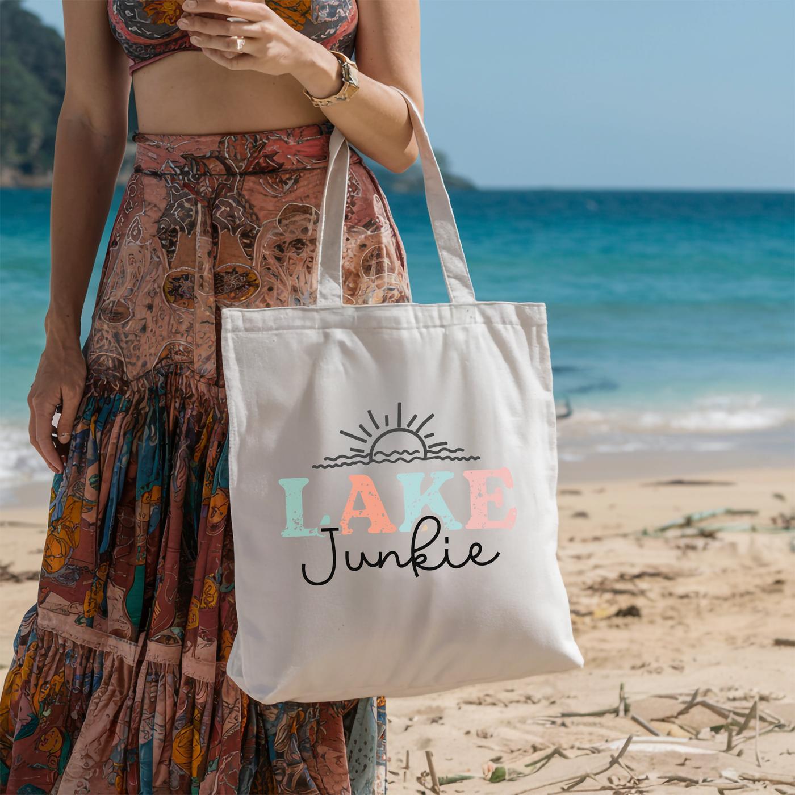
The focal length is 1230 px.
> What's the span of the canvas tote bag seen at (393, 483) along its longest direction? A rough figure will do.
0.6 metres.
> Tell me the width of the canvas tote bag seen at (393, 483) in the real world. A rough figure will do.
0.3 metres.
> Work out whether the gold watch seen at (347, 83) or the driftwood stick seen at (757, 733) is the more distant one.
The driftwood stick.
